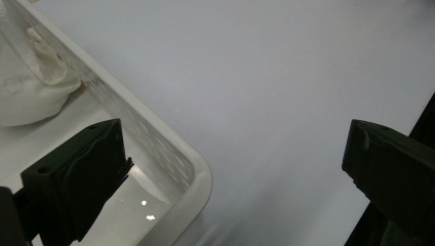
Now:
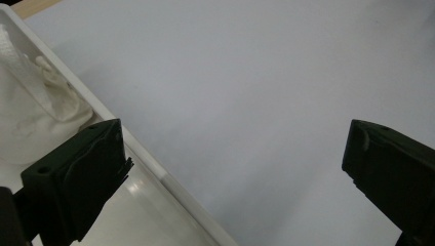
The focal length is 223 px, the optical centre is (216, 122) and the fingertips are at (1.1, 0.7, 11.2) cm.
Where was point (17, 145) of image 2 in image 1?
[4, 102]
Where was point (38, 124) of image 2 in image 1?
[25, 84]
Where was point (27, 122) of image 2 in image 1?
[14, 80]
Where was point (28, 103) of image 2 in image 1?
[15, 62]
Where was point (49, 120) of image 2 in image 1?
[37, 82]
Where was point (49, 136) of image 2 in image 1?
[36, 98]
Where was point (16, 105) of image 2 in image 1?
[3, 62]
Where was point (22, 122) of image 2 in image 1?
[9, 79]
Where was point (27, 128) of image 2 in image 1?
[14, 86]
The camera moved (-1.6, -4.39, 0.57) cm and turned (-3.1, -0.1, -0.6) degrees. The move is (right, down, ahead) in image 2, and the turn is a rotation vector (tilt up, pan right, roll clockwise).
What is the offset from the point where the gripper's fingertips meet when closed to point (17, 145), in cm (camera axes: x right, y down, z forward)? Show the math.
Same point in image 1: (4, 102)
Lens distortion: small
With the camera's turn undone = (4, 102) rotated by (3.1, 0.1, 0.6) degrees = (4, 88)
Disparity in y = 88 - 145 = -57 px
Pixels from centre = 88 - 122 = -34 px
Depth = (focal length * move down - pixels from centre * move ahead) / disparity = (223 * (-4.39) - (-34) * 0.57) / (-57) = (-978.97 - (-19.38)) / (-57) = -959.59 / (-57) = 16.8 cm
Right of the camera = (x - centre x) * depth / focal length = (17 - 216) * 16.8 / 223 = -15.0 cm
Down from the camera = (y - centre y) * depth / focal length = (145 - 122) * 16.8 / 223 = 1.7 cm
Offset = (right, down, depth) - fingertips = (-15.0, 1.7, 16.8) - (1.1, 0.7, 11.2) = (-16.1, 1.0, 5.6) cm
Would the fingertips close on that exact spot? no
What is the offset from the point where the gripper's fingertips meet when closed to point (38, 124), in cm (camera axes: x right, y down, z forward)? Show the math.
Same point in image 1: (25, 84)
Lens distortion: small
With the camera's turn undone = (25, 84) rotated by (3.1, 0.1, 0.6) degrees = (24, 69)
Disparity in y = 69 - 124 = -55 px
Pixels from centre = 69 - 122 = -53 px
Depth = (focal length * move down - pixels from centre * move ahead) / disparity = (223 * (-4.39) - (-53) * 0.57) / (-55) = (-978.97 - (-30.21)) / (-55) = -948.76 / (-55) = 17.3 cm
Right of the camera ≈ -14.0 cm
Down from the camera ≈ 0.1 cm
Offset = (right, down, depth) - fingertips = (-14.0, 0.1, 17.3) - (1.1, 0.7, 11.2) = (-15.1, -0.6, 6.1) cm
Would the fingertips close on that exact spot? no
